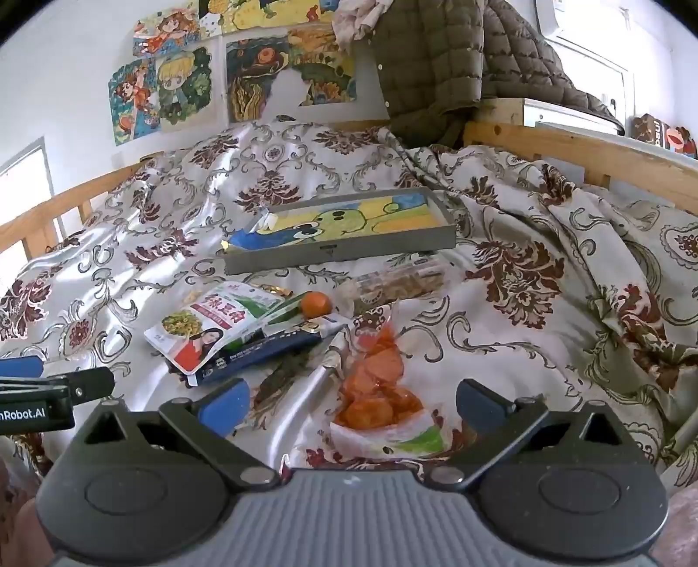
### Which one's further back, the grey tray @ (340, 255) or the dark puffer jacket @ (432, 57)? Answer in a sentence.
In terms of distance to the camera, between the grey tray @ (340, 255) and the dark puffer jacket @ (432, 57) the larger belongs to the dark puffer jacket.

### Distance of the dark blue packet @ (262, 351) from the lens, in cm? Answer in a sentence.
The range from the camera to the dark blue packet @ (262, 351) is 29.5 cm.

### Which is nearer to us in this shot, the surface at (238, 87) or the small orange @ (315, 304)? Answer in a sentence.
Comparing how far the surface at (238, 87) and the small orange @ (315, 304) are from the camera, the nearer is the small orange @ (315, 304).

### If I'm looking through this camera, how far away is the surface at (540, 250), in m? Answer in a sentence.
From where the picture was taken, the surface at (540, 250) is about 0.364 m away.

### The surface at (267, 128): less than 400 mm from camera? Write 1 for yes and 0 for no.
0

